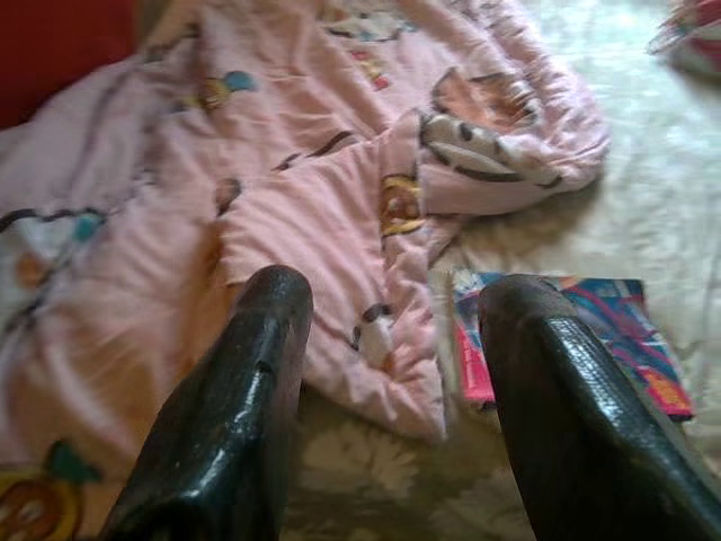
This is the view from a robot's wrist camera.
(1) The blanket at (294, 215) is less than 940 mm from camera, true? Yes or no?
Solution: Yes.
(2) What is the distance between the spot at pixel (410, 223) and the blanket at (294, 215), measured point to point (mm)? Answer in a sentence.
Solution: The real-world distance between the spot at pixel (410, 223) and the blanket at (294, 215) is approximately 121 mm.
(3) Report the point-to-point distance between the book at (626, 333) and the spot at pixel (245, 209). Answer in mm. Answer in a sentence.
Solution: The distance separating the book at (626, 333) and the spot at pixel (245, 209) is roughly 382 mm.
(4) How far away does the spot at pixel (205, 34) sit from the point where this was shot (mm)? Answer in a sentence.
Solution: In camera coordinates, the spot at pixel (205, 34) has a depth of 669 mm.
